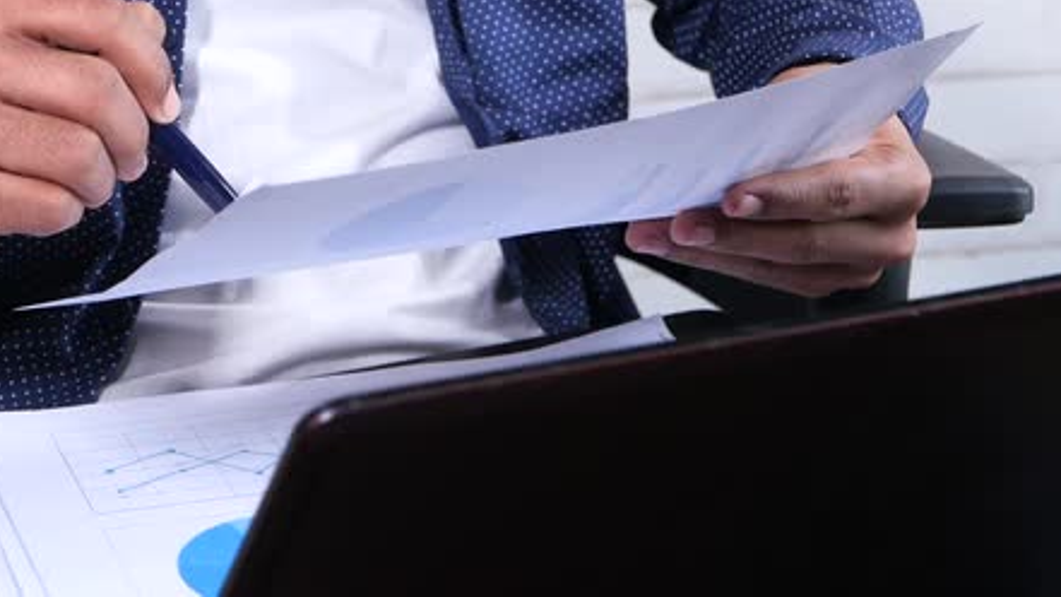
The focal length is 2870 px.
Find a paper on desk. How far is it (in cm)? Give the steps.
Location: (549, 181)
Endpoints: (44, 304), (968, 37)
Apparent size = √((968 - 44)² + (304 - 37)²) = 962 px
Real size ≈ 30.1 cm
Distance = focal length × real size / apparent size = 2870 × 30.1 / 962 = 89.8 cm
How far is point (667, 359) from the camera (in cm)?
72.9
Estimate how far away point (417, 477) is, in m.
0.725
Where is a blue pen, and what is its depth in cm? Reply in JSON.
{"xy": [174, 148], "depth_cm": 98.9}
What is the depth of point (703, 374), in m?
0.736
